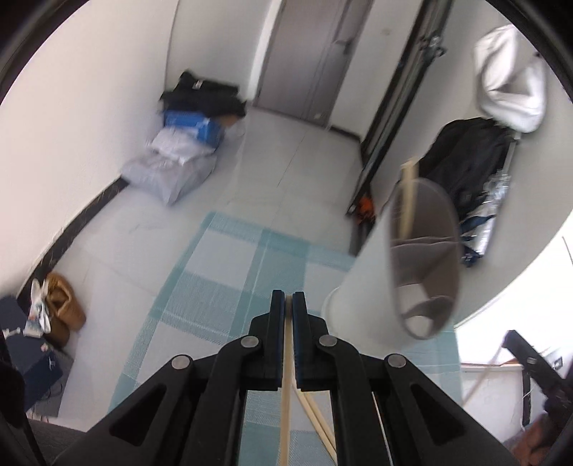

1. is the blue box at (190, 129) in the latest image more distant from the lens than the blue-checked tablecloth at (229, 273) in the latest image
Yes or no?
yes
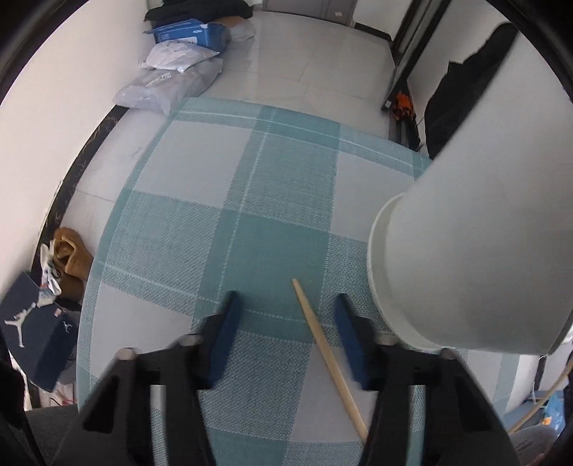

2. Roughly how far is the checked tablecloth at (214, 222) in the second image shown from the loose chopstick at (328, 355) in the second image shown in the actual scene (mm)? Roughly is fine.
102 mm
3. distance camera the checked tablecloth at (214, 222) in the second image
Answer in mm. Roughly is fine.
129 mm
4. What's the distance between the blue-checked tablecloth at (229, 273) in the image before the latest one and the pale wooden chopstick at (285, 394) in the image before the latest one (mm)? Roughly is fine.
181 mm
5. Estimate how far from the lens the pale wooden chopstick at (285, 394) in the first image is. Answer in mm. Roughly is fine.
105 mm
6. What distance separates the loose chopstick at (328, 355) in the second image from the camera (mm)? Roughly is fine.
112 mm
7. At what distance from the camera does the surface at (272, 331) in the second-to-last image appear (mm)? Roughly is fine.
90 mm
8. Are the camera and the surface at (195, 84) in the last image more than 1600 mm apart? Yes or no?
no
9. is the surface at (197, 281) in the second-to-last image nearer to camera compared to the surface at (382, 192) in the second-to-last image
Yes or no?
yes
